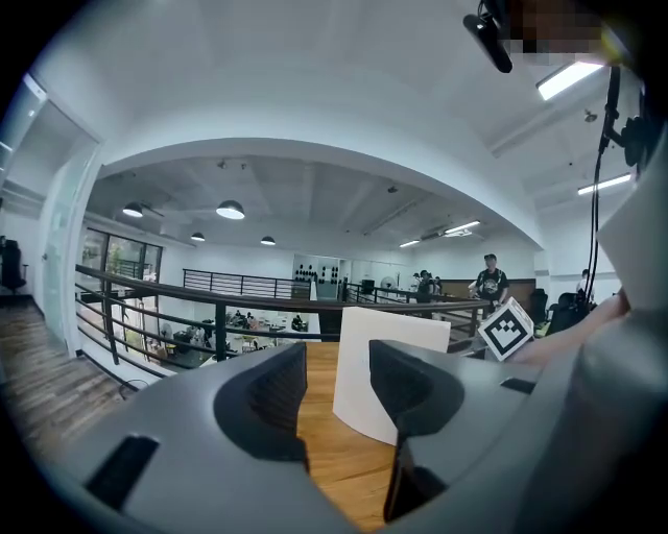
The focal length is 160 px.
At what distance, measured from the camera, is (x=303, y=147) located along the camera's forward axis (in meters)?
1.050

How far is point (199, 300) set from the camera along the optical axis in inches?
33.14

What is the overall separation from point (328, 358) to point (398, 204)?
4.608 m

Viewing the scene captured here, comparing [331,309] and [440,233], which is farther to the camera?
[440,233]

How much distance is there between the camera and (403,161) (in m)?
1.165

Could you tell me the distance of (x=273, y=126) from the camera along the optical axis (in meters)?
0.956

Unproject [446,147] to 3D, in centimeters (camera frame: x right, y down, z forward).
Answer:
(128.3, -135.8, 134.9)

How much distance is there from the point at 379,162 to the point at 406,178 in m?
0.348

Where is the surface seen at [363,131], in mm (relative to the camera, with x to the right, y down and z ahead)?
(245, -1147, 1114)

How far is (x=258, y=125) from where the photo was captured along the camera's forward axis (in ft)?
3.053

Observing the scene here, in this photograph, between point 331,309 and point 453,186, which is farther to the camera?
point 453,186

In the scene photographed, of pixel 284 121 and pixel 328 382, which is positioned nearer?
pixel 328 382

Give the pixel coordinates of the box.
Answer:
(354, 373)

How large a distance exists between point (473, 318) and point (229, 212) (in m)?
3.918

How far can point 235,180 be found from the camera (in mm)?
3307

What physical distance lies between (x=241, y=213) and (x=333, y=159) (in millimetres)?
2020

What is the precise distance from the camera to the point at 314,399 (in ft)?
1.314

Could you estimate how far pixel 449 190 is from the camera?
133.5cm
